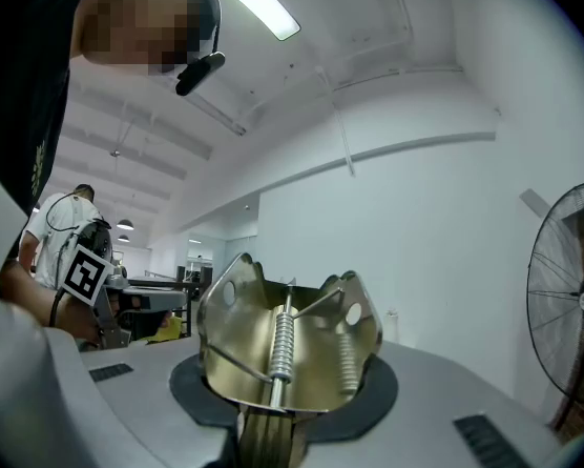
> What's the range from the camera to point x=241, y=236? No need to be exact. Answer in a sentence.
The range from the camera to point x=241, y=236 is 4.8m.
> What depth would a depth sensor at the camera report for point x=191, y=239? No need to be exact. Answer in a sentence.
The depth of point x=191, y=239 is 4.6m.
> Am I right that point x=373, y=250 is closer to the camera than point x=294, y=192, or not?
Yes
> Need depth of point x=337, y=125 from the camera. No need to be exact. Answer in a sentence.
Point x=337, y=125 lies at roughly 1.4m from the camera.
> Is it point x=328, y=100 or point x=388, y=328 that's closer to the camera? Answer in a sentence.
Of point x=388, y=328 and point x=328, y=100, the one nearer the lens is point x=388, y=328.
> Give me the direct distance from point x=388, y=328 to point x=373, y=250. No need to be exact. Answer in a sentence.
From point x=388, y=328 to point x=373, y=250 it is 0.5m.
